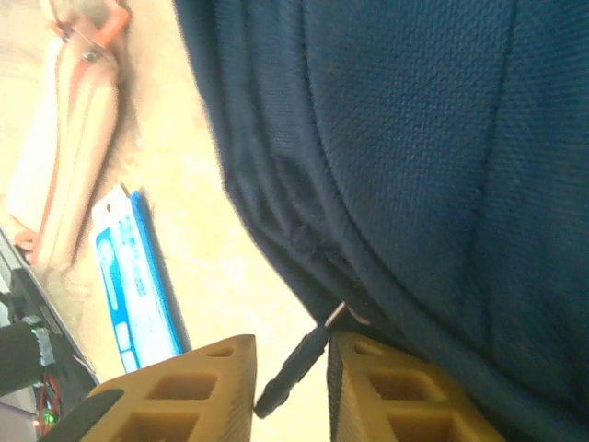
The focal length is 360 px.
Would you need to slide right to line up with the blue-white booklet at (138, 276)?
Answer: Nope.
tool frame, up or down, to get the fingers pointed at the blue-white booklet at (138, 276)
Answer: Down.
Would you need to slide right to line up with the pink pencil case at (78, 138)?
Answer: Nope.
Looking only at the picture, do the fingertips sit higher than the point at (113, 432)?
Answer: Yep.
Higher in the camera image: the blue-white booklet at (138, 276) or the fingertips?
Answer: The blue-white booklet at (138, 276).
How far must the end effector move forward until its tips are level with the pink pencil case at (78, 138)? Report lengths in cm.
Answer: 18 cm.
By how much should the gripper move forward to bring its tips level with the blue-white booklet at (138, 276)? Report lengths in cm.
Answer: 13 cm.
